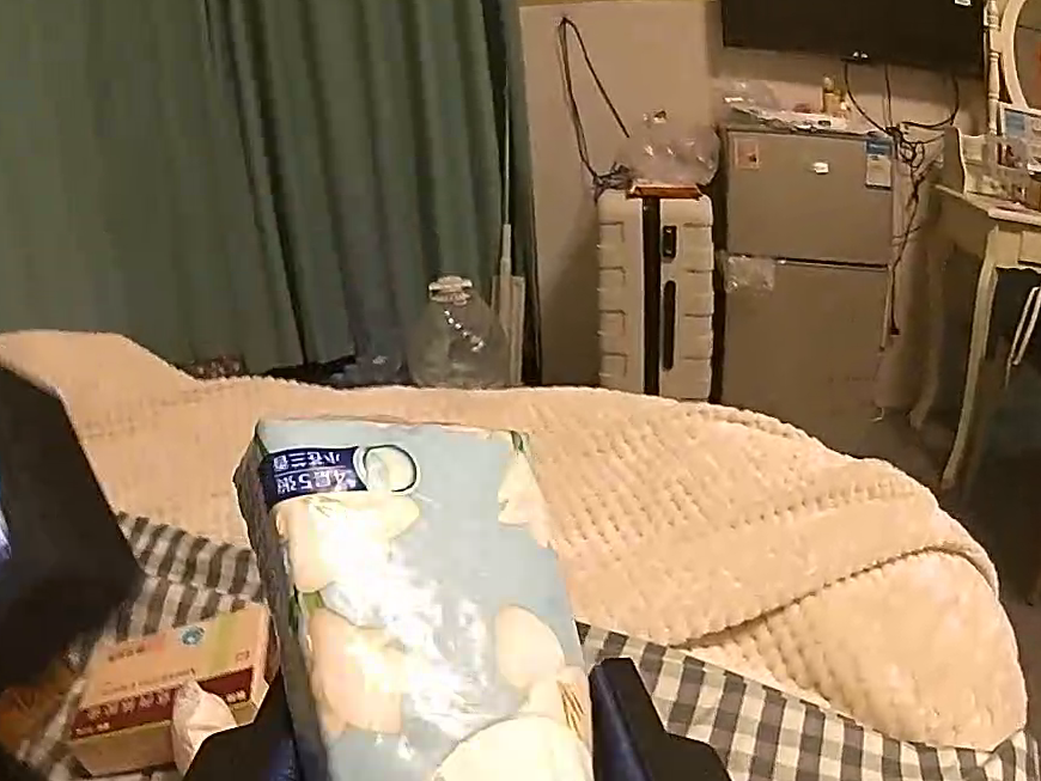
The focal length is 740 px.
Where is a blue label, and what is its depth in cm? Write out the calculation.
Pixel: (291, 474)
Edge pixels: (260, 482), (355, 463)
Size in pixels = sqrt((355 - 260)**2 + (482 - 463)**2) = 97 px
True size ~ 1.5 cm
Depth = focal length * true size / size in pixels = 740 * 1.5 / 97 = 11.4 cm
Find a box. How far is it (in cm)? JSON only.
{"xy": [117, 727], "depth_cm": 30.3}
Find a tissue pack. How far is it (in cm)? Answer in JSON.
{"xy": [411, 572], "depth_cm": 10.8}
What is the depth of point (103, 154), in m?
1.576
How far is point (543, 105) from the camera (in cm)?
183.6
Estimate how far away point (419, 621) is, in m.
0.104
